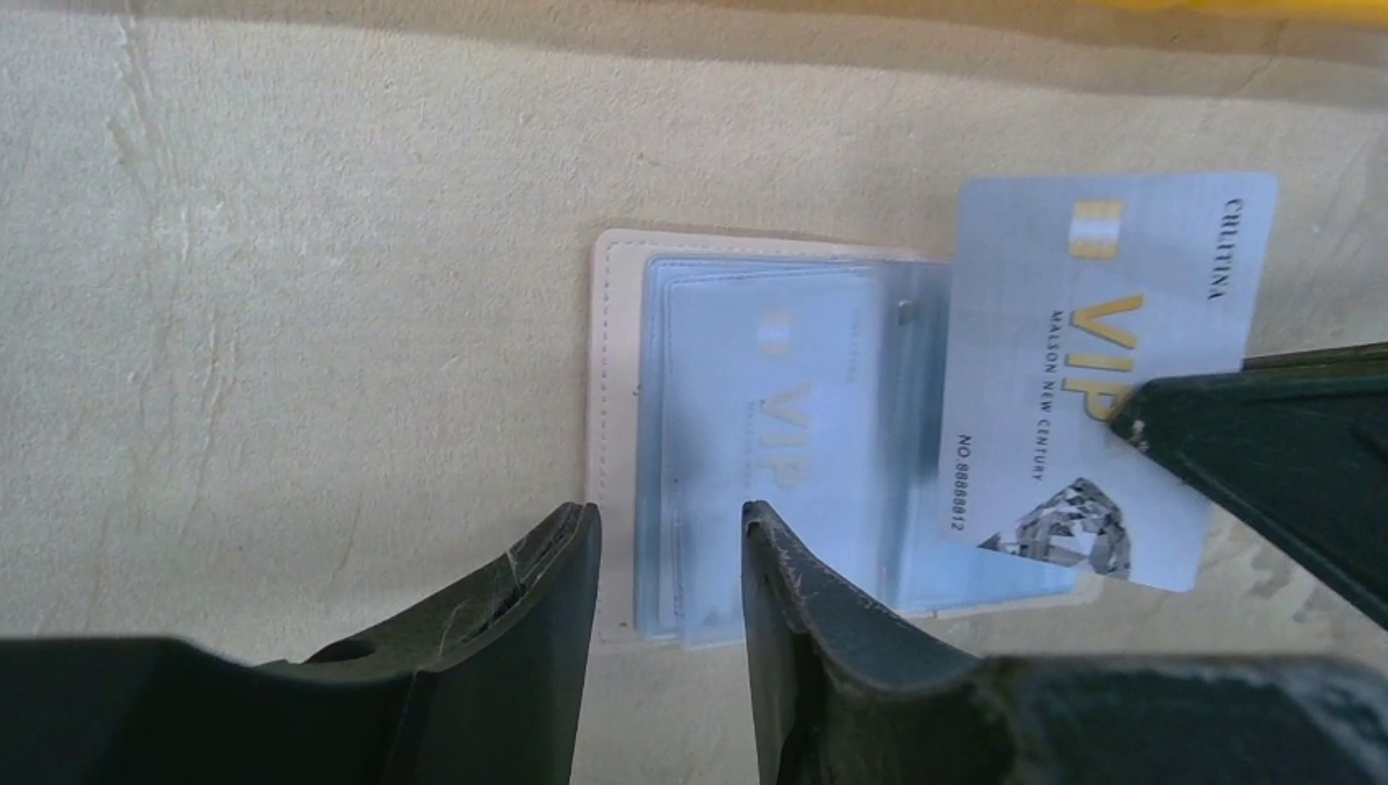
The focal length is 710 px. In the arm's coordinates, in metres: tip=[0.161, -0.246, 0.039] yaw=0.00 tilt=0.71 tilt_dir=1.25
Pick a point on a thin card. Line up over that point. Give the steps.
Thin card: pixel (1110, 262)
Spot straight below the gripper: (643, 481)
Offset right in the image ≈ 0.083 m
Offset up in the image ≈ 0.053 m
Image right, in the arm's axes = (cos(yaw), sin(yaw)) = (cos(0.00), sin(0.00)) = (1.000, 0.000)
Image up, in the arm's axes = (-sin(yaw), cos(yaw)) = (0.000, 1.000)
Move = offset right × image right + offset up × image up = 0.083 × (1.000, 0.000) + 0.053 × (0.000, 1.000) = (0.083, 0.053) m
Target = tip + move = (0.161, -0.246) + (0.083, 0.053) = (0.244, -0.193) m
Distance to move = √(0.083² + 0.053²) = 0.098 m
Lined up already (within 0.02 m)? 0.098 ≥ 0.02, so no
